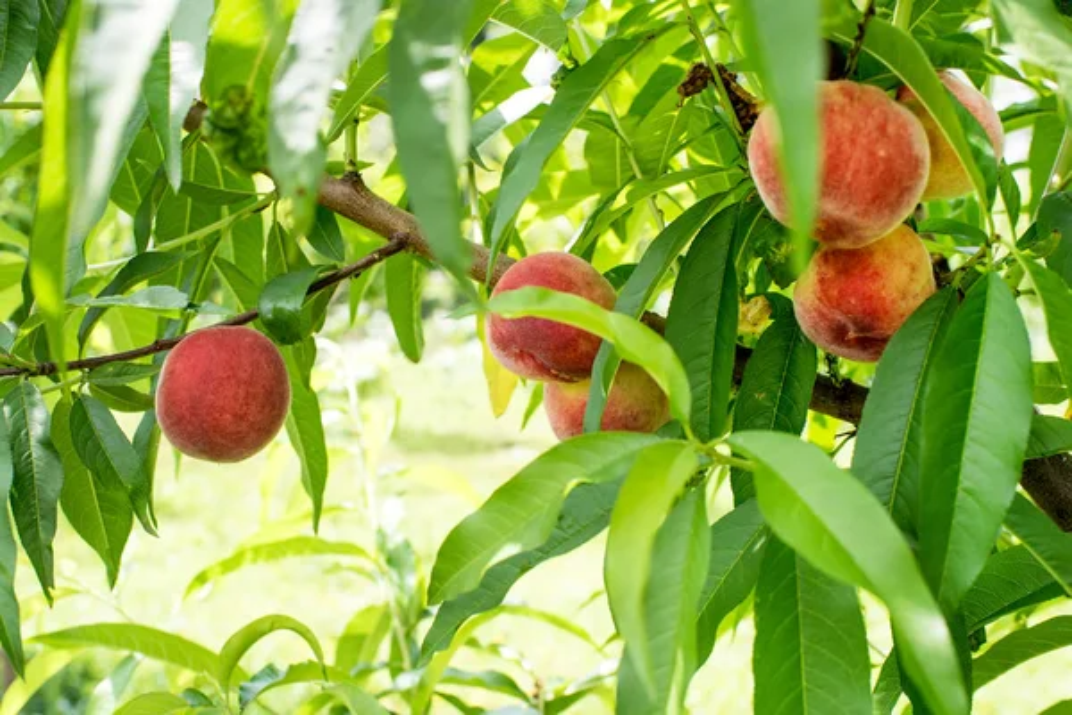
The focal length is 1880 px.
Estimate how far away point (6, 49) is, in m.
0.847
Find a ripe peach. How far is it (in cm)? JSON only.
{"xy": [851, 165], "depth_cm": 75.5}
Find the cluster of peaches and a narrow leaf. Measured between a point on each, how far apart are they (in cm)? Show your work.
Cluster of peaches: pixel (871, 208), depth ≈ 76.0 cm
Narrow leaf: pixel (972, 435), depth ≈ 68.3 cm
Gap in the image plane ≈ 9.1 cm
Depth gap = 76.0 − 68.3 = 7.7 cm
Total distance = √(gap in the image plane² + depth gap²) = √(9.1² + 7.7²) = 11.9 cm
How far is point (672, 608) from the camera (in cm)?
64.1
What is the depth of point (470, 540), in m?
0.708
